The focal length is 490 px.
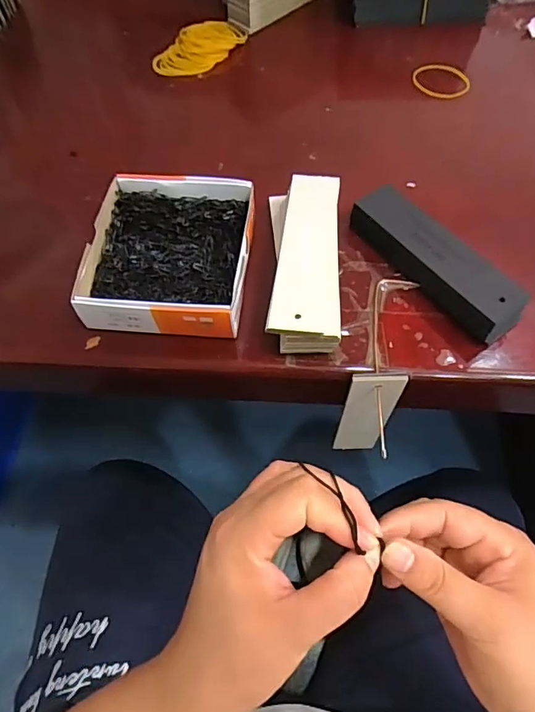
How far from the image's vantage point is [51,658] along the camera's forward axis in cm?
41.6

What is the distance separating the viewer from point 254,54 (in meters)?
0.518

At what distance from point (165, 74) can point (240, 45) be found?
3.11 inches

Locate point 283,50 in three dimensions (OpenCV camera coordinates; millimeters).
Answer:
(18, -328, 527)

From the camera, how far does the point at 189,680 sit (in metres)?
0.209

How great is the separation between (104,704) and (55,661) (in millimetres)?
238

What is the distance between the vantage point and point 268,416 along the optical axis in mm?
1026

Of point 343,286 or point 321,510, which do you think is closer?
point 321,510

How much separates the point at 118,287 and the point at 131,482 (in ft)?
0.890

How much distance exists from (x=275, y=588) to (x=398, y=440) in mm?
829

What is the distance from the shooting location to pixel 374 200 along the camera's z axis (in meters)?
0.342

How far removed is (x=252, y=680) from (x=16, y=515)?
936 millimetres

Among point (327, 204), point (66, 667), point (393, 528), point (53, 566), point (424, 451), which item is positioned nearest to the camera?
point (393, 528)

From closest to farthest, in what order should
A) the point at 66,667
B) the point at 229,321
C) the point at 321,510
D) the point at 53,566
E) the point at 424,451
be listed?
the point at 321,510 < the point at 229,321 < the point at 66,667 < the point at 53,566 < the point at 424,451

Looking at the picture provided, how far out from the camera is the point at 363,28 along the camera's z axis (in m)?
0.493

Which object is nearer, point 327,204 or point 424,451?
point 327,204

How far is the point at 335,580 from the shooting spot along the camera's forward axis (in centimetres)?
21.6

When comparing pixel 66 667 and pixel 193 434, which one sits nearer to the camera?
pixel 66 667

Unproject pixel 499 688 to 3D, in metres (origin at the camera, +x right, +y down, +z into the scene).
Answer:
(0.105, 0.150, 0.223)

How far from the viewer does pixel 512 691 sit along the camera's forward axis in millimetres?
218

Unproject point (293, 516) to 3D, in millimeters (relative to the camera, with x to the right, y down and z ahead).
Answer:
(11, 70, 216)

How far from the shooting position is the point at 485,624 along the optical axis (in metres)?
0.219

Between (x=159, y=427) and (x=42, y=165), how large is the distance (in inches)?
24.66
